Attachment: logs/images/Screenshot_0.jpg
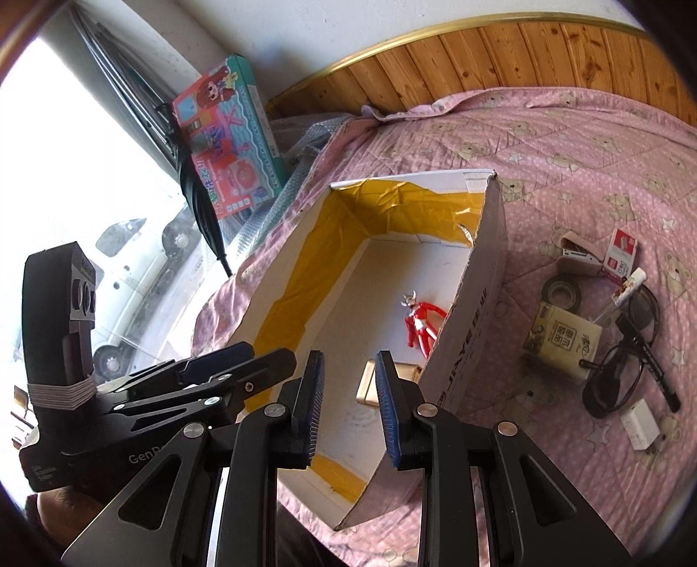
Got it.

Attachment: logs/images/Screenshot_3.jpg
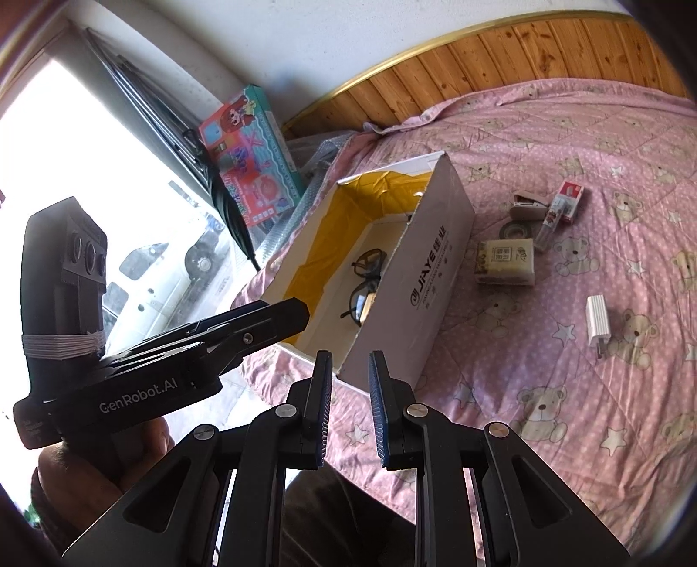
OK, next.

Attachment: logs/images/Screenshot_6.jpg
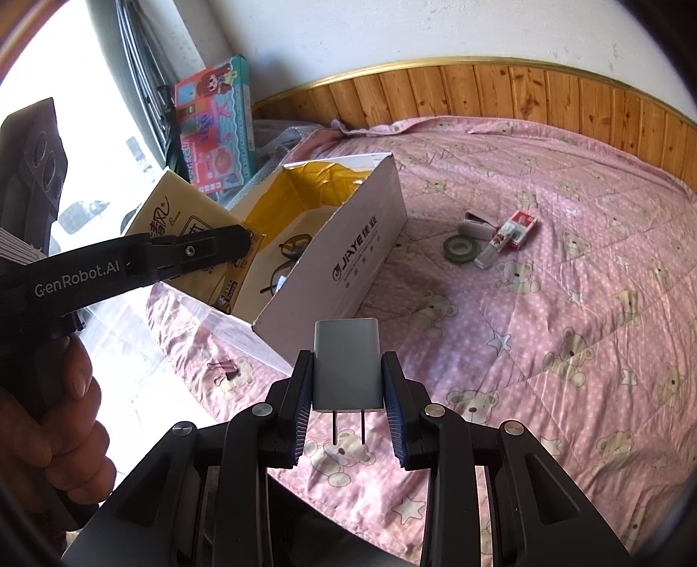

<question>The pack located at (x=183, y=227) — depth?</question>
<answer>The depth of the pack located at (x=183, y=227) is 11.5 cm.</answer>
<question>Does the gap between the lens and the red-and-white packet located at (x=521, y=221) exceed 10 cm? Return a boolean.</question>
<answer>True</answer>
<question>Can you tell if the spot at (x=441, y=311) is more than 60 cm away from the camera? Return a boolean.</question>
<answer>False</answer>
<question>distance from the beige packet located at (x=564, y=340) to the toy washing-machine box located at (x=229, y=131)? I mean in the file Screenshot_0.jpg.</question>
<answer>The 3D distance between the beige packet located at (x=564, y=340) and the toy washing-machine box located at (x=229, y=131) comes to 88.0 cm.</answer>
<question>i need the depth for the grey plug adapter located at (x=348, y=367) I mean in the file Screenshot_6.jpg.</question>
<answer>From the lens, the grey plug adapter located at (x=348, y=367) is about 10.6 cm away.</answer>
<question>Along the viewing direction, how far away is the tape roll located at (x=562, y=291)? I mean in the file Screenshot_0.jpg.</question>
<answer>The tape roll located at (x=562, y=291) lies at roughly 21.6 cm from the camera.</answer>
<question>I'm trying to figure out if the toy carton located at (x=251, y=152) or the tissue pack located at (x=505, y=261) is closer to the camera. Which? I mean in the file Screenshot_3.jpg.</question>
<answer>From the camera's viewpoint, the closer of the toy carton located at (x=251, y=152) and the tissue pack located at (x=505, y=261) is the tissue pack.</answer>
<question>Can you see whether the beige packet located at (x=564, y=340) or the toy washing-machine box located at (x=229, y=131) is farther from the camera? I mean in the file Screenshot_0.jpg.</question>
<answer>Out of the beige packet located at (x=564, y=340) and the toy washing-machine box located at (x=229, y=131), the one further from the camera is the toy washing-machine box.</answer>
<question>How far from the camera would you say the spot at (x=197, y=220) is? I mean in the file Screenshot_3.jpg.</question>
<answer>The camera is separated from the spot at (x=197, y=220) by 375.3 cm.</answer>
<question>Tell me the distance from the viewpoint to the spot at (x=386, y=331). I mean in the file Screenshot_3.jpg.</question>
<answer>The spot at (x=386, y=331) has a depth from the camera of 24.1 cm.</answer>
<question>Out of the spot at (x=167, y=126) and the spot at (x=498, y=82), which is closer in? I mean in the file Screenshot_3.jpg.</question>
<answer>In the comparison between the spot at (x=167, y=126) and the spot at (x=498, y=82), the closer to the camera is the spot at (x=498, y=82).</answer>
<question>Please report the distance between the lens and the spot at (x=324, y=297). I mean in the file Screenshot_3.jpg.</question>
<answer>The distance between the lens and the spot at (x=324, y=297) is 47.0 cm.</answer>
